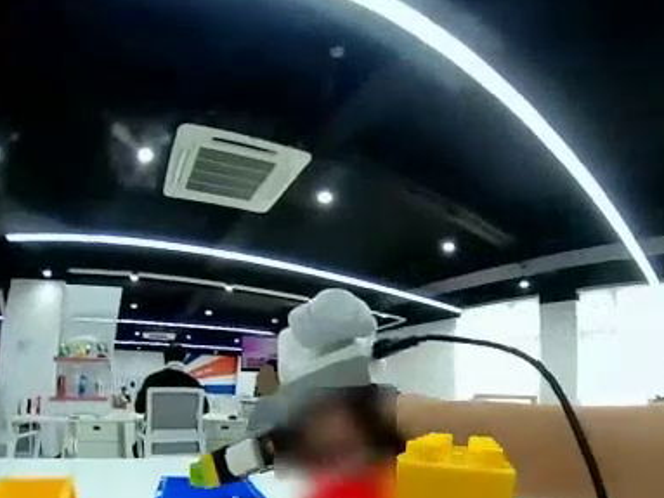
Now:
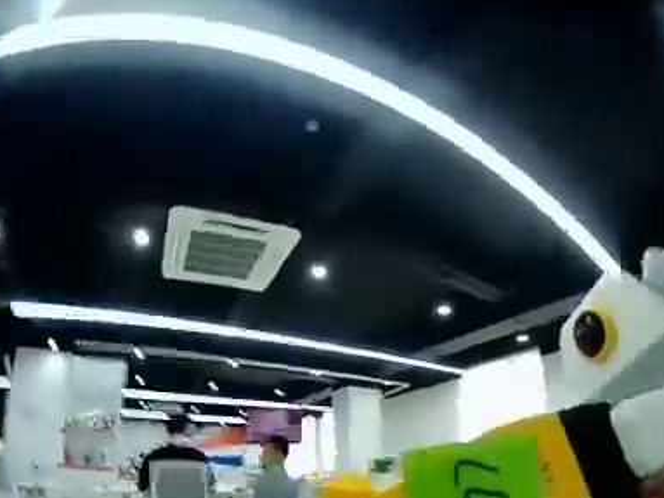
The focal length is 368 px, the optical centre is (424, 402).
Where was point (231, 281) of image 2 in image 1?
[234, 202]
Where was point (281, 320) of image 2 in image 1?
[282, 245]
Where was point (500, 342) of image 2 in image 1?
[501, 285]
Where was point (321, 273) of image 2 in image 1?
[327, 199]
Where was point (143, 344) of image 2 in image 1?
[139, 270]
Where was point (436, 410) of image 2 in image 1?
[431, 346]
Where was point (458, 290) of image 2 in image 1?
[464, 230]
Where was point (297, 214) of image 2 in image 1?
[309, 137]
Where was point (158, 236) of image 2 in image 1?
[163, 154]
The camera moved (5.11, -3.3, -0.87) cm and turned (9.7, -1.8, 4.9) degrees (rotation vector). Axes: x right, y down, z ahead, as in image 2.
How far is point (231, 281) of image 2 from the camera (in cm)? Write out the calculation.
Match in image 1: (234, 202)
Lens distortion: too large to triangulate
Depth ≈ 258.2 cm
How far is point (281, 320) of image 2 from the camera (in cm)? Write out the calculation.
Match in image 1: (282, 245)
Lens distortion: too large to triangulate
Depth ≈ 403.6 cm
